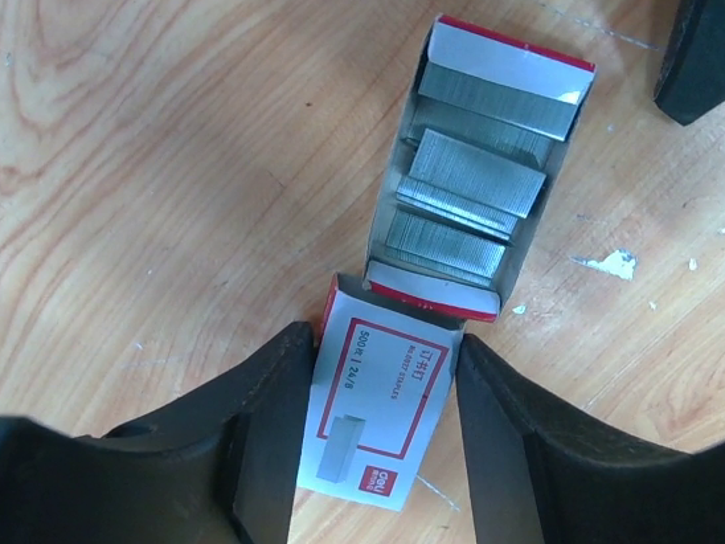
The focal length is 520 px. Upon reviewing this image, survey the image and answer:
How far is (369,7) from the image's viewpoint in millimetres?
121

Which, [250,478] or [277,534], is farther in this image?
[277,534]

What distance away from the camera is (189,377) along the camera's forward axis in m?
0.16

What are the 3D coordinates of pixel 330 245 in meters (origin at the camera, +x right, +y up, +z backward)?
(-0.009, 0.007, -0.143)

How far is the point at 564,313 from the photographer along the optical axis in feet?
0.47

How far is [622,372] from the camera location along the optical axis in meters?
0.15

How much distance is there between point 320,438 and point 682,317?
110mm

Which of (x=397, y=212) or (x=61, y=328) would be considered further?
(x=61, y=328)

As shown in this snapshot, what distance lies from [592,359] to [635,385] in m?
0.02

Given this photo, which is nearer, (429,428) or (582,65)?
(582,65)

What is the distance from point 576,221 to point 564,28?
0.05 metres

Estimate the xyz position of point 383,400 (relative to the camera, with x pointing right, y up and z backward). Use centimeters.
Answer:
(0.6, -3.6, -14.5)

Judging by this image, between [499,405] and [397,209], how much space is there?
0.191ft

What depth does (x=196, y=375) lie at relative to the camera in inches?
6.40

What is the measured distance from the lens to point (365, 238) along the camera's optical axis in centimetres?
14.2

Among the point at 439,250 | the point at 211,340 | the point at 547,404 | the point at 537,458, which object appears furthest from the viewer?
the point at 211,340

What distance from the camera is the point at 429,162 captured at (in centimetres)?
12.4

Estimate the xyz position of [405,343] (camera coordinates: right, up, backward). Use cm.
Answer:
(1.2, -1.9, -13.7)

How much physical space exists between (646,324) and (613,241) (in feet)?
0.09

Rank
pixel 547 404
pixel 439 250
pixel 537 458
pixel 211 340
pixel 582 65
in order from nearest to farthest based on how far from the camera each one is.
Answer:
pixel 537 458, pixel 547 404, pixel 582 65, pixel 439 250, pixel 211 340

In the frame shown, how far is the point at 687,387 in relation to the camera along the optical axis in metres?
0.15

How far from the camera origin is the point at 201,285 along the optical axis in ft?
0.50
